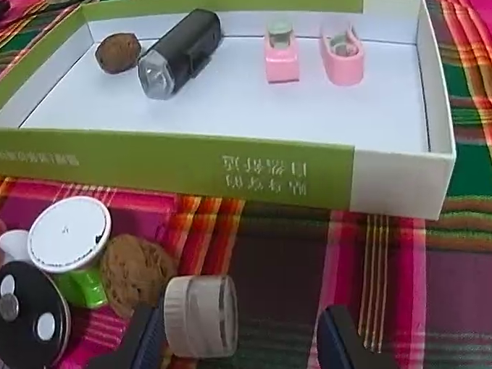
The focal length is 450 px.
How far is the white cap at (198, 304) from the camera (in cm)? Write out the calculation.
True size: about 2.7 cm
Endpoints: (198, 275), (198, 359)
Apparent size = 359 - 275 = 84 px
Distance from the camera = focal length * true size / apparent size = 450 * 2.7 / 84 = 14.5 cm
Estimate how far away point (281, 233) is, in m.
0.179
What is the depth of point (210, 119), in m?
0.233
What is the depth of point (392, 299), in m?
0.152
